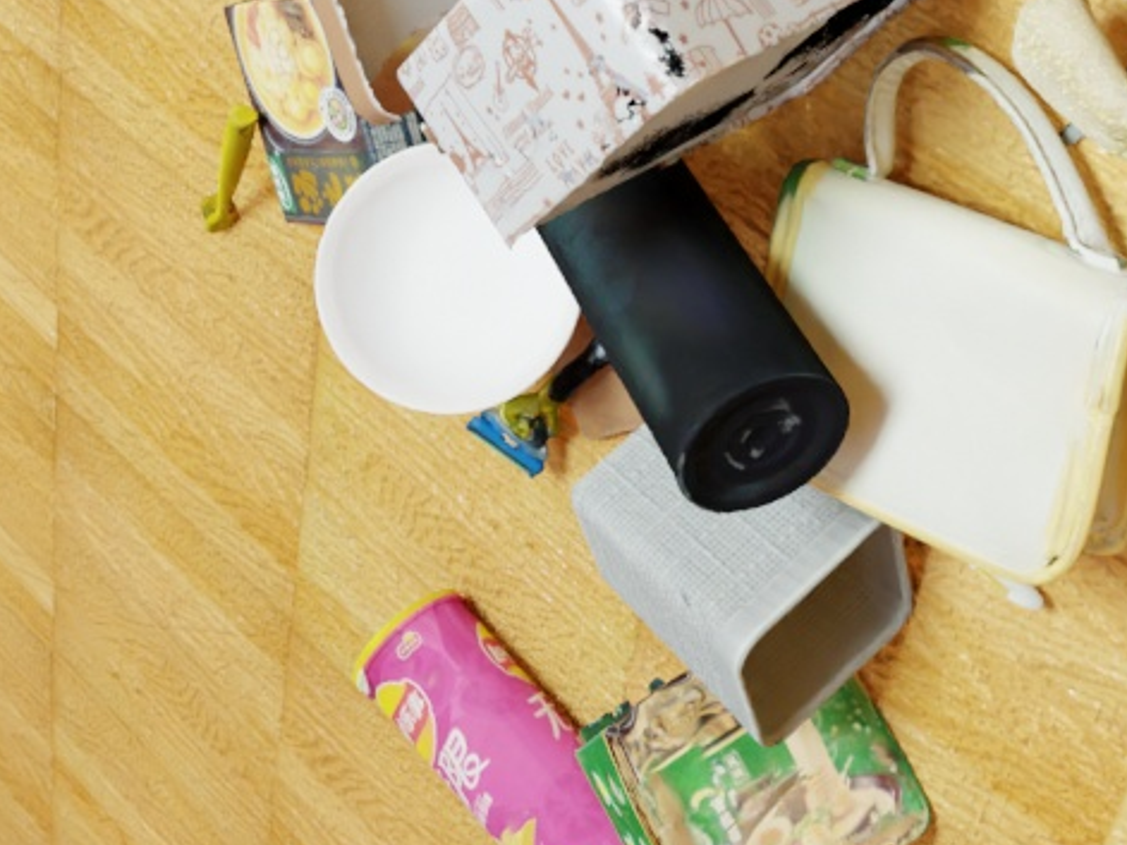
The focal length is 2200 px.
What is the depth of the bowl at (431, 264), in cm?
98.1
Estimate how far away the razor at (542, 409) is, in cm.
100.4
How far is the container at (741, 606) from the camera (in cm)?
91.2
